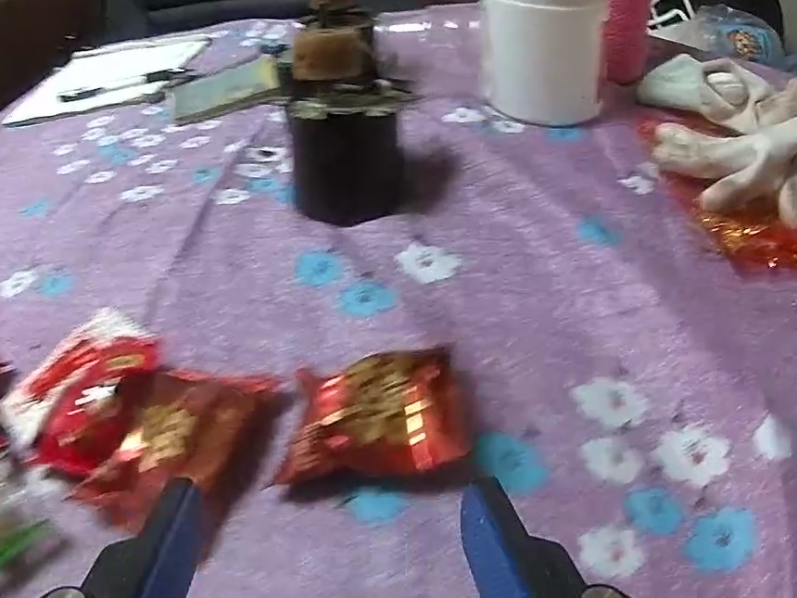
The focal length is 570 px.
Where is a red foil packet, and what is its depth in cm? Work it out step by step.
Location: (391, 416)
Edge pixels: (302, 421), (462, 408)
Size in pixels = √((462 - 302)² + (421 - 408)²) = 161 px
Real size ≈ 5.2 cm
Distance from the camera = focal length × real size / size in pixels = 570 × 5.2 / 161 = 18.4 cm
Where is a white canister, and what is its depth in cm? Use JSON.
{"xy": [546, 10], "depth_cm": 28.4}
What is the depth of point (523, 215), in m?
0.258
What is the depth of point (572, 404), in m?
0.193
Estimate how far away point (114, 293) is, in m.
0.271
